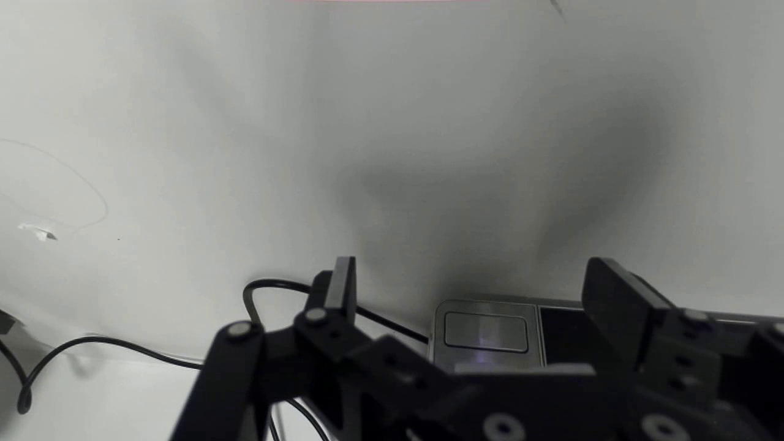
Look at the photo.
1. How far from the camera would you say the rectangular button at [478, 331] is?
[a] 31.0 cm
[b] 18.6 cm
a
2. How long is the rectangular button at [478, 331], measured along its longest visible side?
[a] 3.7 cm
[b] 6.0 cm
b
3. How wide is the rectangular button at [478, 331], for grasping purposes?
[a] 2.5 cm
[b] 4.3 cm
[c] 0.9 cm
[d] 1.5 cm
a
